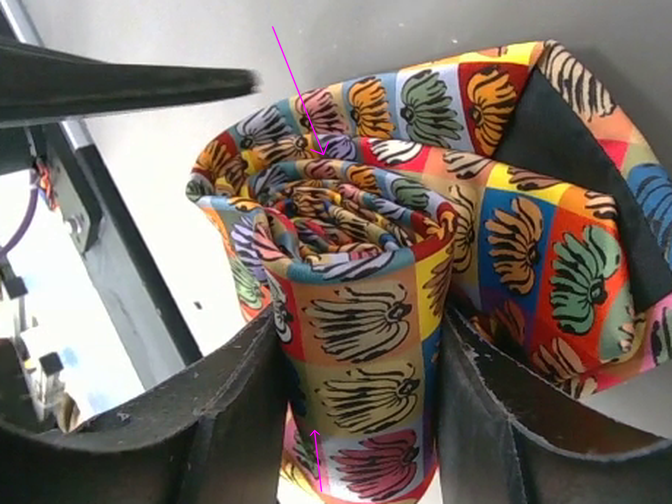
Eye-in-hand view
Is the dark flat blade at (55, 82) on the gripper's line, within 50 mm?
No

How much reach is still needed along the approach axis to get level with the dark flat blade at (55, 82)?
11 mm

